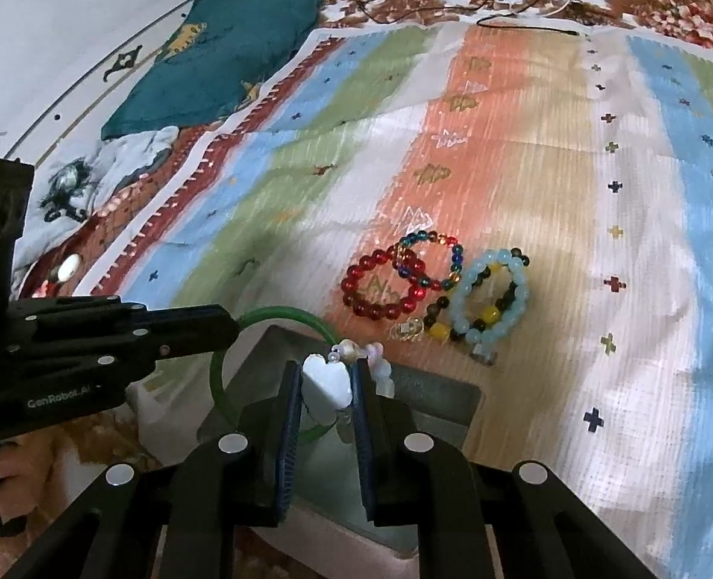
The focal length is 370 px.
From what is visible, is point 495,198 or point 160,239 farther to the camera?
point 160,239

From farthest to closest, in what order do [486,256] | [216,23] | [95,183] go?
[216,23] > [95,183] > [486,256]

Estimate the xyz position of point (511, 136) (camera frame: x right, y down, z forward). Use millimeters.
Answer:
(175, -169, 363)

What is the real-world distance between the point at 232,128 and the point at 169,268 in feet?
1.08

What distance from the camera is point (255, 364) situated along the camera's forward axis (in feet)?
0.73

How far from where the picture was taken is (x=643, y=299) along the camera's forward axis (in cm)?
22.0

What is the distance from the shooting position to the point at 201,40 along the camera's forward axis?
0.72 meters

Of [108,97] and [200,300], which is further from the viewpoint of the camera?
[108,97]

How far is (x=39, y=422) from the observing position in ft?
0.28

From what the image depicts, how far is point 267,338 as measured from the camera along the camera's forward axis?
0.23 metres

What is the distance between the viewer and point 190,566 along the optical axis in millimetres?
41

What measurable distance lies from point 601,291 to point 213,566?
0.29 metres

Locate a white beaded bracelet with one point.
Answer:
(329, 385)

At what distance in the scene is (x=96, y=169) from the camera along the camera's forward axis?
594 millimetres

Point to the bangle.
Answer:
(272,313)

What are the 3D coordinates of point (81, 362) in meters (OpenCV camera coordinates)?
(-0.100, 0.027, 0.106)

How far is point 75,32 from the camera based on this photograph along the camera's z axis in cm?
57.3

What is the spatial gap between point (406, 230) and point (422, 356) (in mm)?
122

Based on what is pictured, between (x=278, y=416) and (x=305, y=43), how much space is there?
90.5 cm
